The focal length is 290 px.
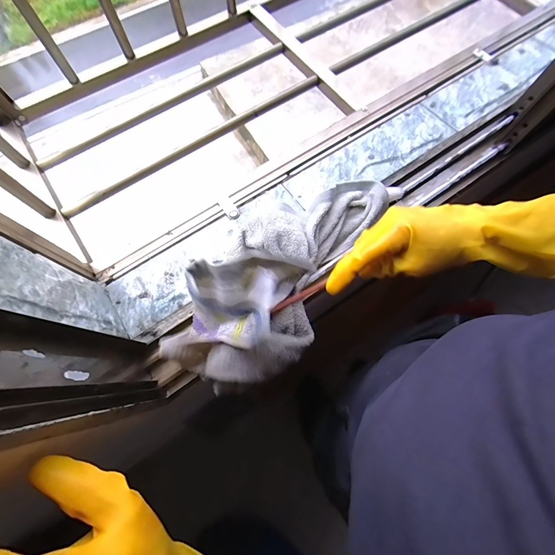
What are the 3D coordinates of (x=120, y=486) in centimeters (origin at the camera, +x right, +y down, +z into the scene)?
(-9.8, 13.1, 18.2)

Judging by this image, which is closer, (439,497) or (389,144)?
(439,497)

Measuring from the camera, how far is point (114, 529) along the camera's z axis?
0.543 feet

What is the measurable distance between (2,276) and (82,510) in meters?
0.175

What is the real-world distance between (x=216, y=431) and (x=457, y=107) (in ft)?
3.616

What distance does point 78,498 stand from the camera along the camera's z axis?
167mm

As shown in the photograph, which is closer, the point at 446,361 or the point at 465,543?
the point at 465,543

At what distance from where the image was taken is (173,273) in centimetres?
40.1

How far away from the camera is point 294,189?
453 mm

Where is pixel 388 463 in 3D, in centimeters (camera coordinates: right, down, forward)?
(8.2, 13.6, 21.3)

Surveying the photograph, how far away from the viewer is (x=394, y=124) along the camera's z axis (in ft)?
1.609

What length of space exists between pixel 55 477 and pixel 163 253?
0.291 m

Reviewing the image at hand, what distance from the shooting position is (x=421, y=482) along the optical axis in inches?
7.59

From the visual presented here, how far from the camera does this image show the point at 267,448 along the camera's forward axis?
1.001 meters

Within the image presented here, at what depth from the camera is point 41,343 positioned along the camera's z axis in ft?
0.736

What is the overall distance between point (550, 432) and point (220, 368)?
244 mm

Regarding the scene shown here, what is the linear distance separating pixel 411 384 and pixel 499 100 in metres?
0.541

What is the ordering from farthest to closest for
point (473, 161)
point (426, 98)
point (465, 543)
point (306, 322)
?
point (426, 98) > point (473, 161) > point (306, 322) > point (465, 543)

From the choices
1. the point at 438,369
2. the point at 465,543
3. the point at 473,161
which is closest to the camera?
the point at 465,543

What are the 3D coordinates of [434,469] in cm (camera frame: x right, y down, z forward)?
(10.4, 12.8, 19.3)

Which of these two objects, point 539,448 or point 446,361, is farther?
point 446,361

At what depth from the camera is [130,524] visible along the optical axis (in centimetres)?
17.3

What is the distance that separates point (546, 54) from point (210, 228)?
687mm
